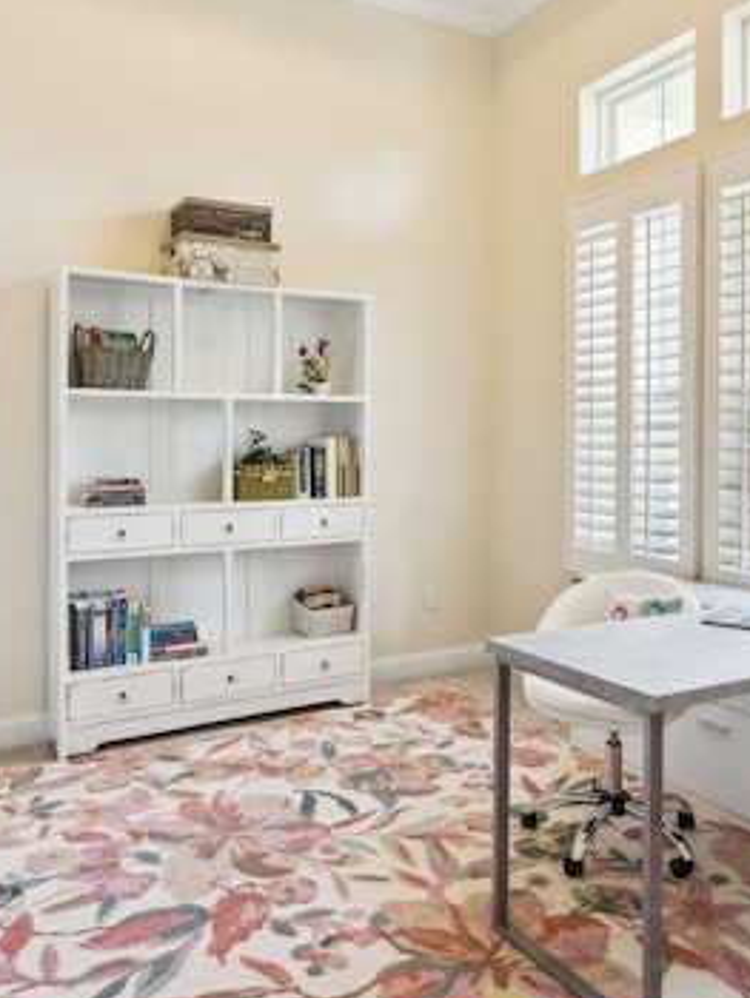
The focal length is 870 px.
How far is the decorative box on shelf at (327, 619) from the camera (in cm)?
415.2
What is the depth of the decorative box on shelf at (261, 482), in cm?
394.7
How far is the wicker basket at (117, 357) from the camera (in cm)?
358.0
